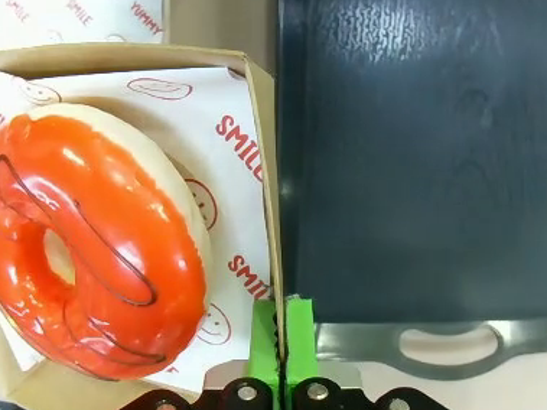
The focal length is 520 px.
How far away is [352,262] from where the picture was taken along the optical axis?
37.6 centimetres

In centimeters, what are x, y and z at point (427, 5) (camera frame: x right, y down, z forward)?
(9.7, -12.5, 30.2)

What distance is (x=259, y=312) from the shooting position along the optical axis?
135 mm

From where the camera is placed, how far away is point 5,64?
0.470ft

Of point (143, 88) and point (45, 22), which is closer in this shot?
point (143, 88)

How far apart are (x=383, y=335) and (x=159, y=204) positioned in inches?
12.11

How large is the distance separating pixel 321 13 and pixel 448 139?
119 mm

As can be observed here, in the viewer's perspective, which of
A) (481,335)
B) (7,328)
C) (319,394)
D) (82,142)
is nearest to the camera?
(319,394)

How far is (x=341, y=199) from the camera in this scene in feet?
1.169

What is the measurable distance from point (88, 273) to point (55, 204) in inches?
0.83

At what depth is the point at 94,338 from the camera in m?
0.146

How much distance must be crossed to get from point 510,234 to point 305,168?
16.5 cm

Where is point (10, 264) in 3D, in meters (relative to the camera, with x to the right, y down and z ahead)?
(-0.083, 0.019, 0.151)

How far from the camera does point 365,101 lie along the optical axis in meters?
0.328

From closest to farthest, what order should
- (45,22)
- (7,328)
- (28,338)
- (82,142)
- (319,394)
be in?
(319,394)
(82,142)
(28,338)
(7,328)
(45,22)

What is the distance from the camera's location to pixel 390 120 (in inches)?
13.11

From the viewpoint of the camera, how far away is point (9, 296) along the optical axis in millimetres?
154

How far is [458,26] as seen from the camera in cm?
30.7

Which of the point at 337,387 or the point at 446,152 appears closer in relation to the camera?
the point at 337,387

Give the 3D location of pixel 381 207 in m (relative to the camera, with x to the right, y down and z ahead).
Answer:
(0.075, 0.002, 0.358)

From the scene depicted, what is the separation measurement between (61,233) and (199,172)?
0.139 ft

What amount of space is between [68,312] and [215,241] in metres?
0.051

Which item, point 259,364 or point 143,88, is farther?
point 143,88
